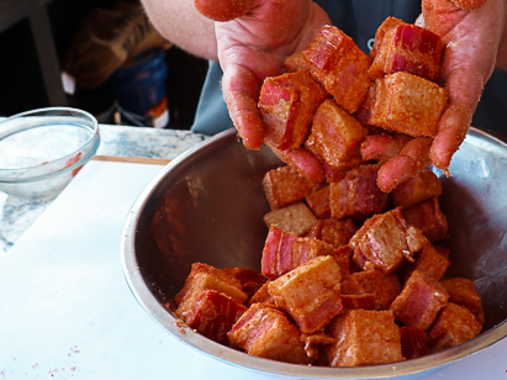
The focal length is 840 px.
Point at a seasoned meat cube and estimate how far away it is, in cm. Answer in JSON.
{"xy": [338, 67], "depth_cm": 44.2}
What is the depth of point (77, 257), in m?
0.480
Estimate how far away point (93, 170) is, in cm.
54.9
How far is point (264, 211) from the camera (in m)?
0.507
